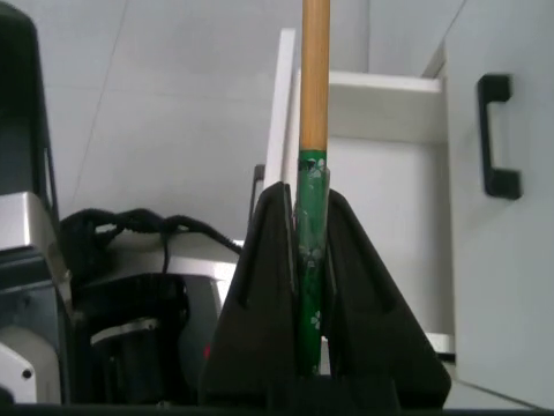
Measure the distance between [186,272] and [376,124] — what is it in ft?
1.367

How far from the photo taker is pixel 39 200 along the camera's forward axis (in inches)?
13.01

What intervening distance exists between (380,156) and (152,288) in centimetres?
47.0

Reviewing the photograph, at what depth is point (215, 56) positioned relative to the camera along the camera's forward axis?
108.2 cm

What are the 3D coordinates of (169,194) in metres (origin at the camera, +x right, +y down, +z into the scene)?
(-0.278, -0.035, 0.969)

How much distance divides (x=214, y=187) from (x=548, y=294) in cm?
80.3

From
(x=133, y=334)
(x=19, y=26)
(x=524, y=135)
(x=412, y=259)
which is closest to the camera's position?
(x=524, y=135)

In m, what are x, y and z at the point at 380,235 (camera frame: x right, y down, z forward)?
(0.151, 0.039, 0.557)

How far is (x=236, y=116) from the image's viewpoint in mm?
1019

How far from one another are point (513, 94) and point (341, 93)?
0.755 feet

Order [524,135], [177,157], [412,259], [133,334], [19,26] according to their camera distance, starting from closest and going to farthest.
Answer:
1. [524,135]
2. [19,26]
3. [412,259]
4. [133,334]
5. [177,157]

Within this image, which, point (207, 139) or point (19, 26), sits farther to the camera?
point (207, 139)

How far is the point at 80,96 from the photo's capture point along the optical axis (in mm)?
1081

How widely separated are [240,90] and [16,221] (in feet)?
2.657

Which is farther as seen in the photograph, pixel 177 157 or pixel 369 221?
pixel 177 157

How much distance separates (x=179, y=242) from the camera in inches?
28.25

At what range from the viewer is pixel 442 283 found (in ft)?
1.749

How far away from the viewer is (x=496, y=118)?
0.314m

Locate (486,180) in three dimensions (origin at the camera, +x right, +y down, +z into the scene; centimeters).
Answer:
(15.9, -2.1, 28.8)

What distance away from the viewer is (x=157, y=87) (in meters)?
1.069

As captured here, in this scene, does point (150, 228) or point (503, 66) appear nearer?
point (503, 66)

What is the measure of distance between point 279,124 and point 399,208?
0.835 ft

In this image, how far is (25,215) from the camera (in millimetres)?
317
